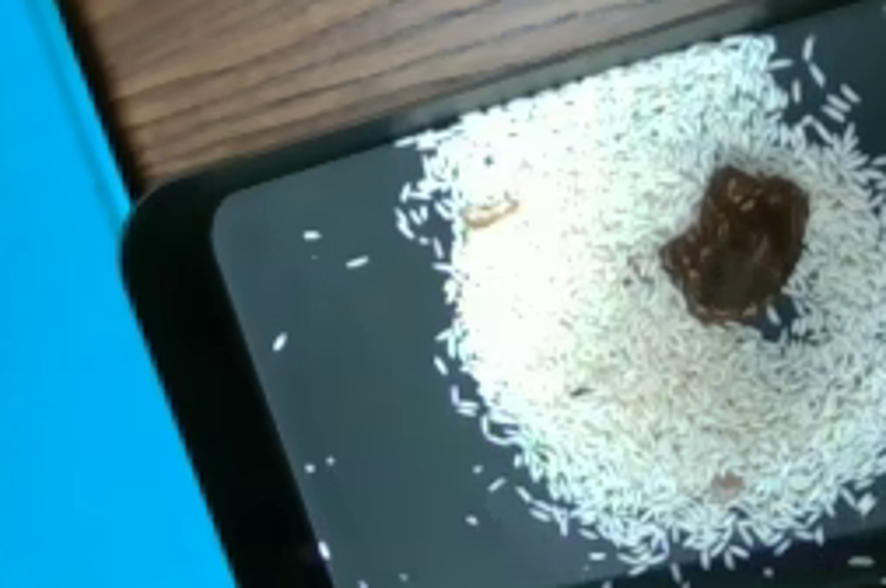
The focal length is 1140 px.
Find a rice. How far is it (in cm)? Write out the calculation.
Pixel: (642, 400)
Opposite edges: (628, 68), (776, 547)
Apparent size = sqrt((776 - 628)**2 + (547 - 68)**2) = 501 px
Physical size ~ 14.7 cm
Depth = focal length * physical size / apparent size = 1140 * 14.7 / 501 = 33.4 cm
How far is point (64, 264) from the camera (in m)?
0.363
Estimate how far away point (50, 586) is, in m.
0.397
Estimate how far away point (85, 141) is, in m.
0.348
